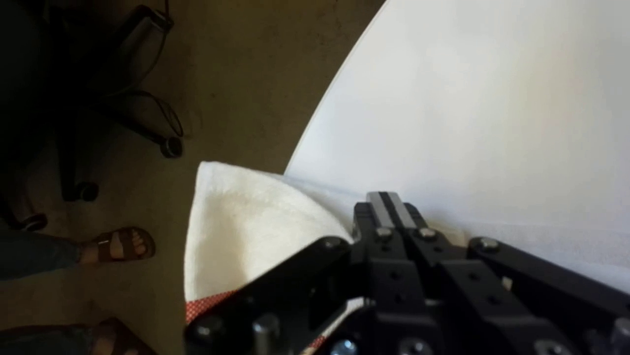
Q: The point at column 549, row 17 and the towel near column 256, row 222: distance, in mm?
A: 174 millimetres.
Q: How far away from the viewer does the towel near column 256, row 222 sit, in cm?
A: 19.8 centimetres.
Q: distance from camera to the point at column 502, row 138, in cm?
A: 17.1 centimetres.
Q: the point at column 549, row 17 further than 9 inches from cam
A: No.
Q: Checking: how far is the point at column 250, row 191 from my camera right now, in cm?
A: 19.3 centimetres.
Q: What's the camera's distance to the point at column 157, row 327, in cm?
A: 130.8 centimetres.
